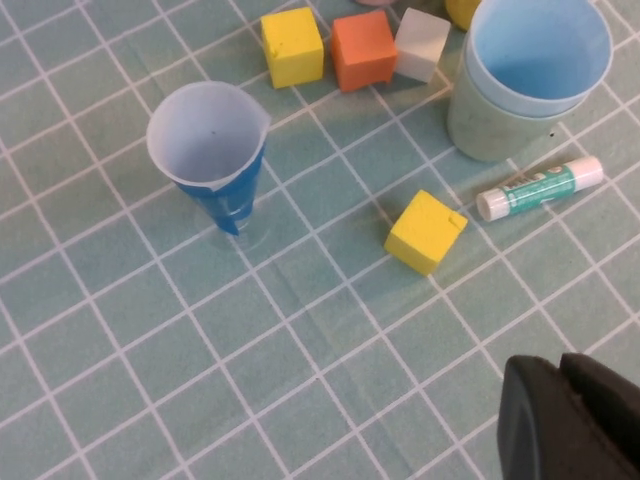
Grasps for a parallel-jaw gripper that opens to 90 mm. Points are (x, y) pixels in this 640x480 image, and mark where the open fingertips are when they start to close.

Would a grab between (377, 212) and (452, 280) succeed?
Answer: Yes

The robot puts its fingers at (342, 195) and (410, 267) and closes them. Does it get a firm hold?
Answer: No

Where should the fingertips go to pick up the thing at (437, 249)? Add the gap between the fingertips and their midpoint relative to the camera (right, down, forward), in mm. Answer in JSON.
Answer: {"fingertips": [[383, 214], [458, 264]], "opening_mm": 58, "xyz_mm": [64, -5, 396]}

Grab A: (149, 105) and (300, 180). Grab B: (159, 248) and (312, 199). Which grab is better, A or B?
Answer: A

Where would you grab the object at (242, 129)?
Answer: [[139, 179], [290, 136]]

